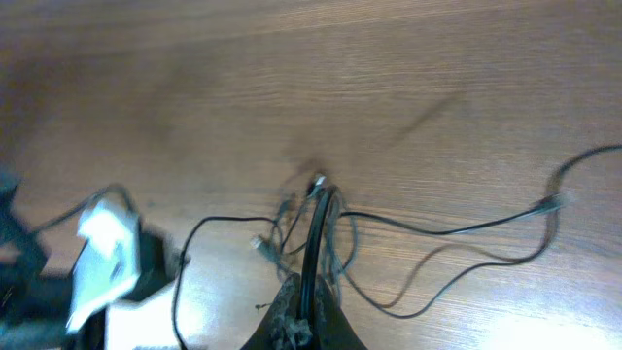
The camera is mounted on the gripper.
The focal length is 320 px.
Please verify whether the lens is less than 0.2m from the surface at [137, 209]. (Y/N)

N

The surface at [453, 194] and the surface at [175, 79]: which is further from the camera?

The surface at [175, 79]

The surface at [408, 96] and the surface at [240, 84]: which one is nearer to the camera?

The surface at [408, 96]

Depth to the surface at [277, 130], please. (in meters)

0.444m

